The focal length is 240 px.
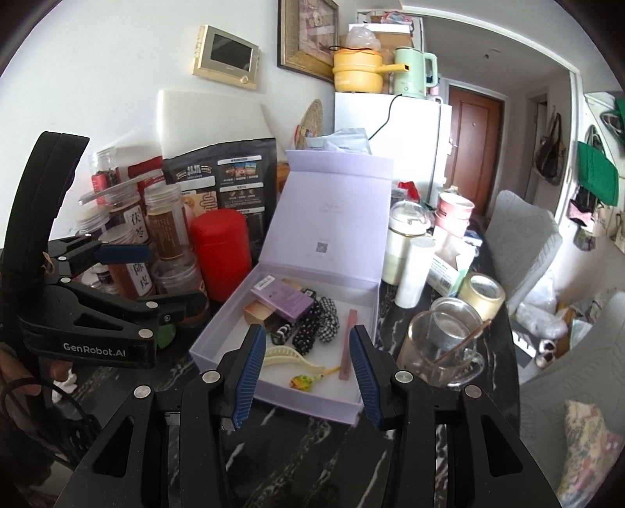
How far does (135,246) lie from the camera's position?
0.601 ft

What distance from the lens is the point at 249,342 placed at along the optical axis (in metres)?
0.103

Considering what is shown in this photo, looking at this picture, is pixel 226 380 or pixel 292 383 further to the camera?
pixel 292 383

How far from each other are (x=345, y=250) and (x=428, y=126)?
768mm

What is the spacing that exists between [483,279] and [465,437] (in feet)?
1.638

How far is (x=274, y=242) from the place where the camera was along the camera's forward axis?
449 millimetres

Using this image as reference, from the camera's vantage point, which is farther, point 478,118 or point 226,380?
point 478,118

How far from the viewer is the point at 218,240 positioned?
0.362 meters

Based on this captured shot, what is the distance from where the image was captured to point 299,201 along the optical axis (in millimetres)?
471

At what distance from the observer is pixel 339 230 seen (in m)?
0.433

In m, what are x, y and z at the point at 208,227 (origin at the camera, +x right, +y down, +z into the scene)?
(-0.158, -0.062, 0.359)

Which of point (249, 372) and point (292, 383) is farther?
point (292, 383)

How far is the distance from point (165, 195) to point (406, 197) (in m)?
0.704

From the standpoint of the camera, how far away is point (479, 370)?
0.737 ft

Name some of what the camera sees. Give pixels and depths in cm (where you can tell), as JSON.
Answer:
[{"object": "purple carton", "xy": [281, 299], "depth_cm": 36.1}, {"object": "lollipop", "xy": [302, 381], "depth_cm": 27.8}, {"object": "black-and-white scrunchie", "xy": [315, 321], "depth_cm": 36.8}, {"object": "open lilac box", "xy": [219, 332], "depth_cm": 33.6}, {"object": "pink stick", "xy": [349, 344]}]

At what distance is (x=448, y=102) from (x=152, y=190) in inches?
154.88

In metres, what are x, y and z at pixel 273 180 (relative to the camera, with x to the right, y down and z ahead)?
(-0.066, -0.169, 0.446)

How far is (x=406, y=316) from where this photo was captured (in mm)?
405
